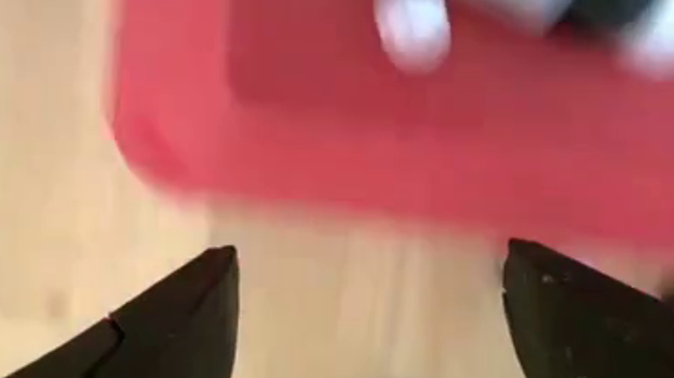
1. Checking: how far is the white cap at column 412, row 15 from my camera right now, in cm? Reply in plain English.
15.3 cm, roughly.
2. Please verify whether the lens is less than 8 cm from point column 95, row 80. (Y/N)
N
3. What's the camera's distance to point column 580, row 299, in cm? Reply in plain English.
8.2 cm or so.
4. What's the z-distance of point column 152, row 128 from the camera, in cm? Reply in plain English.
About 18.8 cm.
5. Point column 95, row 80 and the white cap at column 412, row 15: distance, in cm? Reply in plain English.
They're about 10.2 cm apart.
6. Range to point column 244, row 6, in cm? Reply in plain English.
17.7 cm.
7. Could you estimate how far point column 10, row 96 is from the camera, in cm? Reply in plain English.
Looks like 18.6 cm.
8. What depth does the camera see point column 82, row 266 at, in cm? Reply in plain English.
About 20.3 cm.
